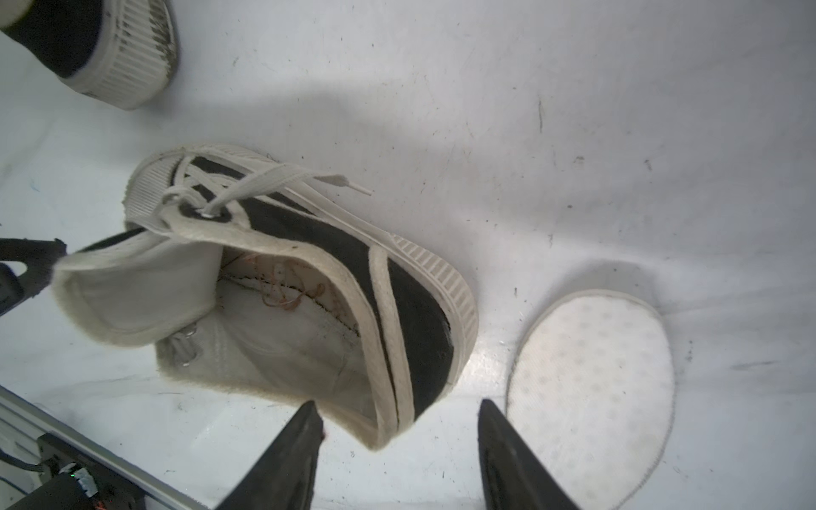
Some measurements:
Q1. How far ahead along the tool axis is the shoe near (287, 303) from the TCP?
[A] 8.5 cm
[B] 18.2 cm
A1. A

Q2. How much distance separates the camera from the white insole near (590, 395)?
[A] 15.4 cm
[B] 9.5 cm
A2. A

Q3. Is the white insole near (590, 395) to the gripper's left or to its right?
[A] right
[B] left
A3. A

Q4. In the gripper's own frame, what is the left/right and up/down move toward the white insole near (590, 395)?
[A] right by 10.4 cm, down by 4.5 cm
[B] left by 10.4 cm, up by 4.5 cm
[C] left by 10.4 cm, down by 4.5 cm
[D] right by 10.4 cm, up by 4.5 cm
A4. A

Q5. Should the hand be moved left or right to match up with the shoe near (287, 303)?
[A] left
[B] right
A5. A

